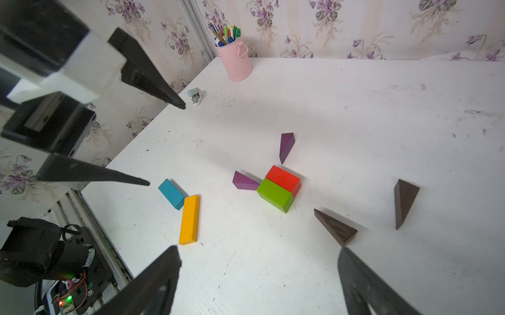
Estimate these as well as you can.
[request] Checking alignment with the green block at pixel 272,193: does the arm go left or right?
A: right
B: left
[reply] A: right
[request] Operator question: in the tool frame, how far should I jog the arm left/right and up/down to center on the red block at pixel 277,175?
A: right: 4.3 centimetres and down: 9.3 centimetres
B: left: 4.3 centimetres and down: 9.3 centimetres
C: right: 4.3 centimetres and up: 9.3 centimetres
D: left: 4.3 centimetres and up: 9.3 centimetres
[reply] A: right: 4.3 centimetres and down: 9.3 centimetres
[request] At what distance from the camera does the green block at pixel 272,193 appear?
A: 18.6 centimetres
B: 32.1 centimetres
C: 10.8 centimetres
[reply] B: 32.1 centimetres
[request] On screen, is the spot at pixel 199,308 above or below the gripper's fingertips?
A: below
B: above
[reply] A: below
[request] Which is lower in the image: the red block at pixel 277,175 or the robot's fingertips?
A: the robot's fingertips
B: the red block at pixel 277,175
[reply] A: the robot's fingertips
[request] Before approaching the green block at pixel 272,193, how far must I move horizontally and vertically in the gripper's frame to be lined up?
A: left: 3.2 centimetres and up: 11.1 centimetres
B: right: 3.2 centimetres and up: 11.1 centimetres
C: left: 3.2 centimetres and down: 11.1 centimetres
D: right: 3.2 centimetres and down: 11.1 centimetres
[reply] D: right: 3.2 centimetres and down: 11.1 centimetres
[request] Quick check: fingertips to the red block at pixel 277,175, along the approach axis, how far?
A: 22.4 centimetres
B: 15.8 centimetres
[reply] A: 22.4 centimetres
